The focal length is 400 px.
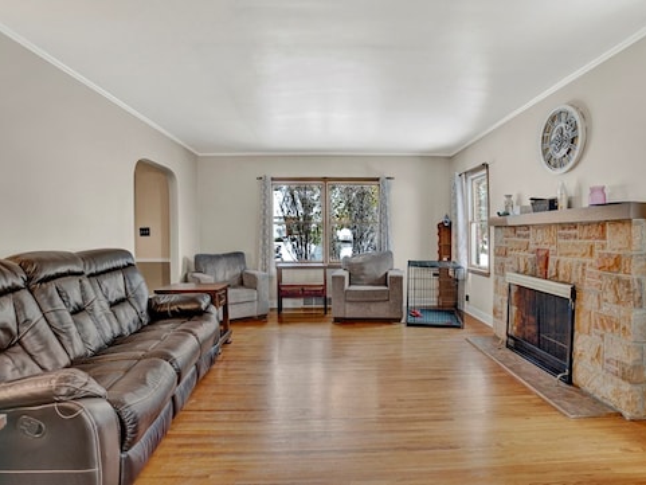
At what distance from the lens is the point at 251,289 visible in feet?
18.5

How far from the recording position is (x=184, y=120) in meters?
4.53

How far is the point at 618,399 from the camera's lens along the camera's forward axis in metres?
2.55

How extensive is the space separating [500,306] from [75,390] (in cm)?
396

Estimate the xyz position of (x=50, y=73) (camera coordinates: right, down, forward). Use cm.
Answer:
(-200, -124, 301)

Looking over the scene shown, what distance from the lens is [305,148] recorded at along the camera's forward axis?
5950 millimetres

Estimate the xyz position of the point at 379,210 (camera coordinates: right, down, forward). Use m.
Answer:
(0.92, -0.52, 6.31)

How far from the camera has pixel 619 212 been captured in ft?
7.95

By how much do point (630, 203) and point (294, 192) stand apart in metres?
4.80

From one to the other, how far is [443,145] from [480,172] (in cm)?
74

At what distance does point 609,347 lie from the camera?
8.63 ft

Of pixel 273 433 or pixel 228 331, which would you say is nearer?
pixel 273 433

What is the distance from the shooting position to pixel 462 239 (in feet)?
19.0

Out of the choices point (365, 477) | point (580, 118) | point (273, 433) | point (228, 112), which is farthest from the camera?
point (228, 112)

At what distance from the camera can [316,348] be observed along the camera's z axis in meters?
4.22

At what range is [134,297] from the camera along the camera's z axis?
3.51 meters

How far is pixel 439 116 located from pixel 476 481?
352 cm

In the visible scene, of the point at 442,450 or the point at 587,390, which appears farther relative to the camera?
the point at 587,390

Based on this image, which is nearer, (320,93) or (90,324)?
(90,324)

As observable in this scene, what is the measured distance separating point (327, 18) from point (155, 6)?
0.97 metres

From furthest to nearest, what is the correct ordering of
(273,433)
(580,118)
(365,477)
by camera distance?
(580,118)
(273,433)
(365,477)

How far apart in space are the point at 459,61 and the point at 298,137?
2.70 m

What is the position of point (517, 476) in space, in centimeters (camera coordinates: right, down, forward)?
(100, 119, 197)
